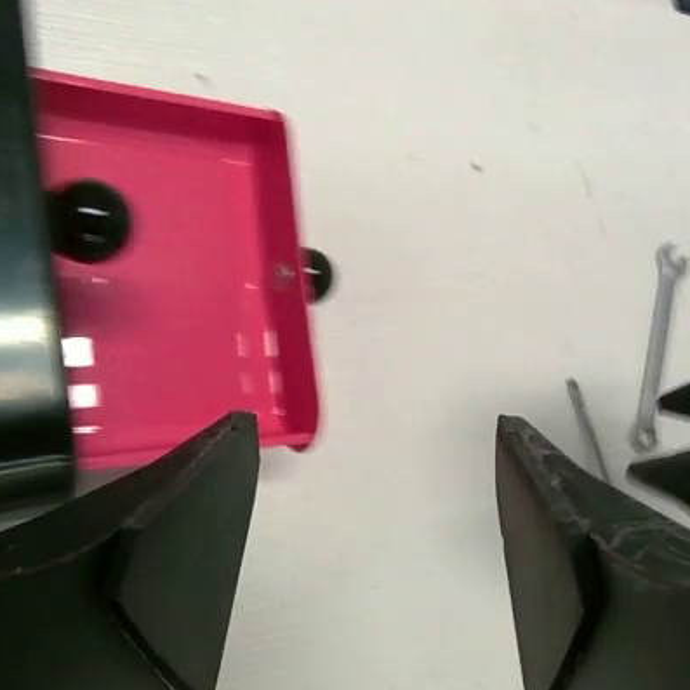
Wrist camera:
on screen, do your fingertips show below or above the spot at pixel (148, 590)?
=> Above.
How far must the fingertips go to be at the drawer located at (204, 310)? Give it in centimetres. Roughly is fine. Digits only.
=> 21
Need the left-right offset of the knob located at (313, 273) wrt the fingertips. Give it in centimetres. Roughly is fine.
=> left by 4
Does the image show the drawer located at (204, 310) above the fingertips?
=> Yes.
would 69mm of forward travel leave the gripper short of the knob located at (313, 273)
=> Yes.
